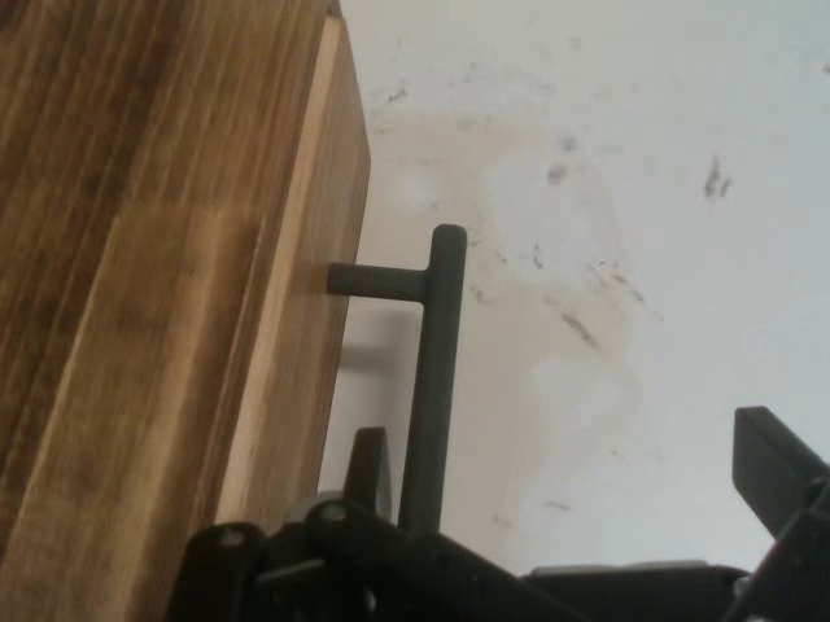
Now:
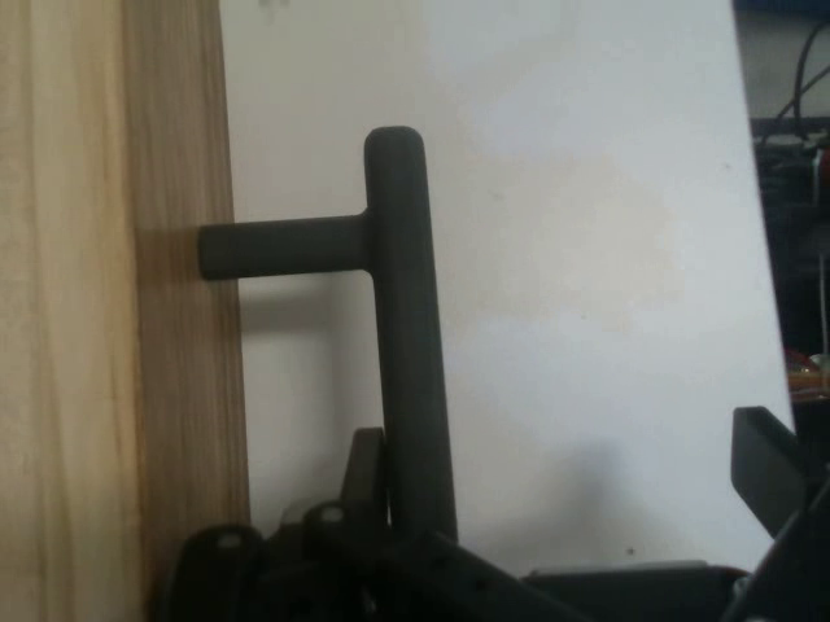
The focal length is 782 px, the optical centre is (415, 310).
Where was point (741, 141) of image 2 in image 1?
out of view
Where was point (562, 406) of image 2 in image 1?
out of view
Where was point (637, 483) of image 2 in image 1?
out of view
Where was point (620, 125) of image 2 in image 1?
out of view
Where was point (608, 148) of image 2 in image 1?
out of view
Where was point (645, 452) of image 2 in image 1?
out of view
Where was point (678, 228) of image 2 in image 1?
out of view
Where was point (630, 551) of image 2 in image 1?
out of view
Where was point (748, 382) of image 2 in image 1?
out of view
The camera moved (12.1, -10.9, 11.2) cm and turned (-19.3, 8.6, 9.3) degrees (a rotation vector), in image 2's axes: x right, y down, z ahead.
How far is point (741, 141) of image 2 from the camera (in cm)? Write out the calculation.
Same point in image 1: out of view, so can't triangulate
Estimated depth ≈ 26.7 cm
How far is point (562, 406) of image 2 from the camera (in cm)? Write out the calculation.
Same point in image 1: out of view, so can't triangulate
Estimated depth ≈ 25.3 cm
